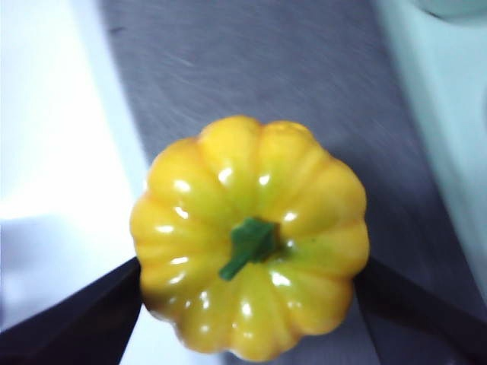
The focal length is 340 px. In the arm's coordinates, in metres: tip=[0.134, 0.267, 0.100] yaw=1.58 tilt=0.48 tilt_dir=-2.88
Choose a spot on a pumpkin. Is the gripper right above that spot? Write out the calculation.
Pumpkin: at (252, 236)
Where the gripper would land: (252, 263)
Error right in the image ≈ 0.003 m
Error up in the image ≈ 0.012 m
Image right, in the arm's axes = (cos(yaw), sin(yaw)) = (cos(1.58), sin(1.58)) = (-0.009, 1.000)
Image up, in the arm's axes = (-sin(yaw), cos(yaw)) = (-1.000, -0.009)
Move = error right * image right + error up * image up = 0.003 * (-0.009, 1.000) + 0.012 * (-1.000, -0.009) = (-0.012, 0.003) m
Goal = tip + move = (0.134, 0.267) + (-0.012, 0.003) = (0.122, 0.270) m
Length of the move = sqrt((-0.012)^2 + 0.003^2) = 0.012 m
Lined up (within 0.02 m)? 0.012 < 0.02, so yes
